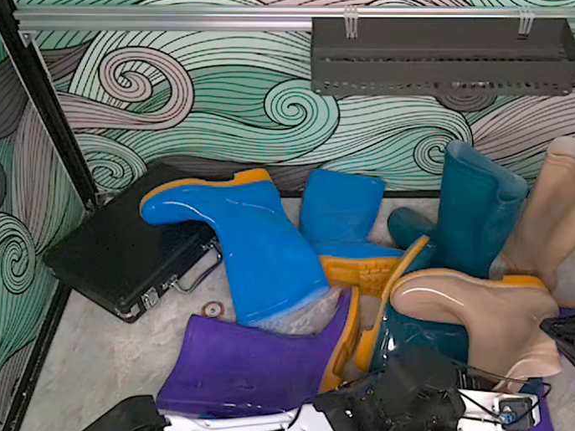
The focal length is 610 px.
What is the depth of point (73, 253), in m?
1.082
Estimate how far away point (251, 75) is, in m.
1.077
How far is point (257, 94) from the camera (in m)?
1.113
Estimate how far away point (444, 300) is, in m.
0.892
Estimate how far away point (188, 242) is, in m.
1.081
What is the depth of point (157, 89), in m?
1.098
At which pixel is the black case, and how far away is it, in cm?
(129, 262), 108.1 cm
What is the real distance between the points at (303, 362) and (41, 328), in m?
0.501
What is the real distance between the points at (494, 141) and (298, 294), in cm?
49.8
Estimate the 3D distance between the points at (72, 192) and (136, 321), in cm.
36.3
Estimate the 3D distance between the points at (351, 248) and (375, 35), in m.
0.358
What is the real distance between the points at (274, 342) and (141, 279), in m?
0.251
